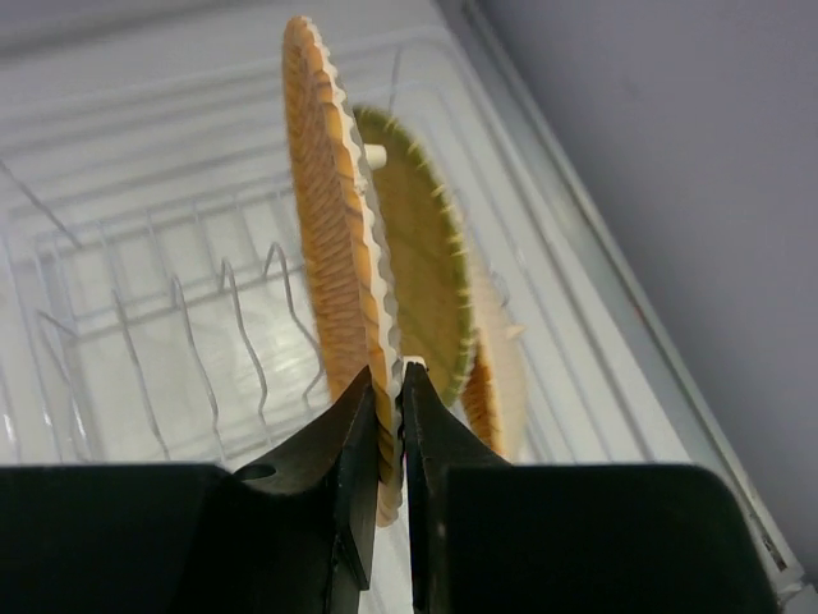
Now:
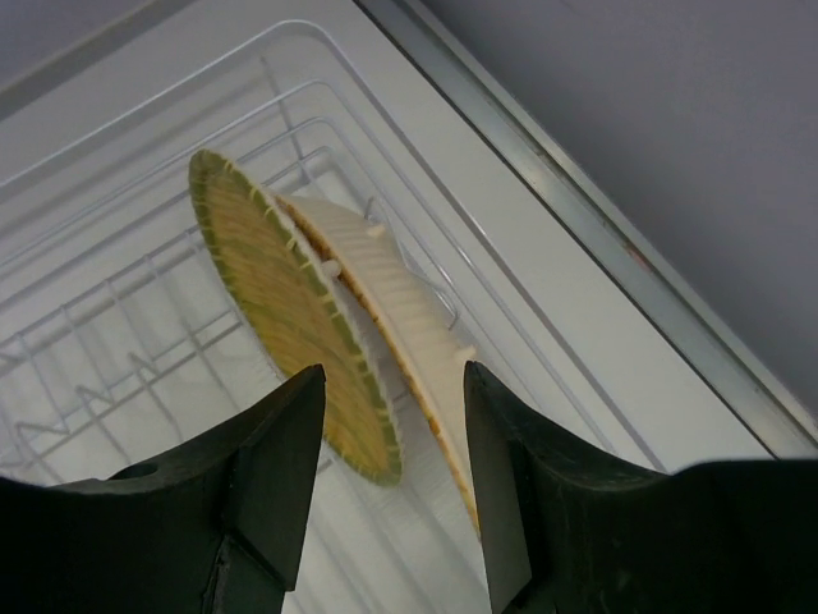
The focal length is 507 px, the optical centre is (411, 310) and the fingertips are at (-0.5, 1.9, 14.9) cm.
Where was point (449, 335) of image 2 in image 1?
[502, 314]
